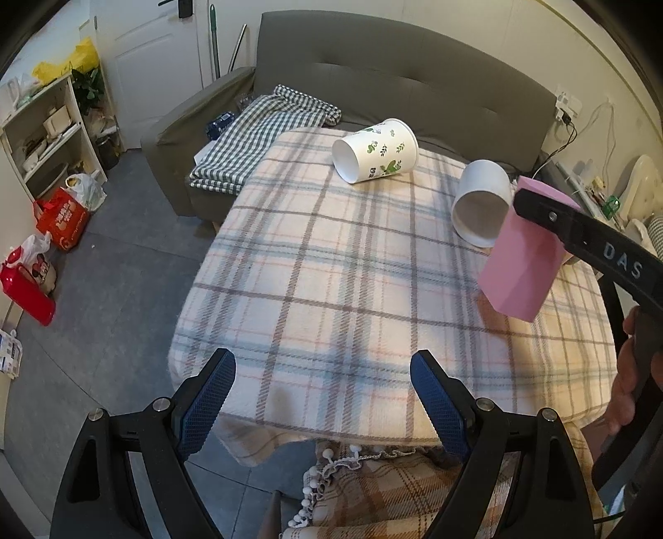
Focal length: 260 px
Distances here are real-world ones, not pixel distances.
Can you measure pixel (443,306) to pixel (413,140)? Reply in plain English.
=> approx 18.3 centimeters
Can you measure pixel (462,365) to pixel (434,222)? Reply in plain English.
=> approx 15.6 centimeters
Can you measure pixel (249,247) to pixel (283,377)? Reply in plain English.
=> approx 11.3 centimeters
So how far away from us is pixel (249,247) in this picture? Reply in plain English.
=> Close to 21.2 centimeters.
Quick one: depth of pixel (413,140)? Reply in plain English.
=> Looks like 24.0 centimeters.
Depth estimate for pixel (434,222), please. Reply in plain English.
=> Its depth is about 25.3 centimeters.
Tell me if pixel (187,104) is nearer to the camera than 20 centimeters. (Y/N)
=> N
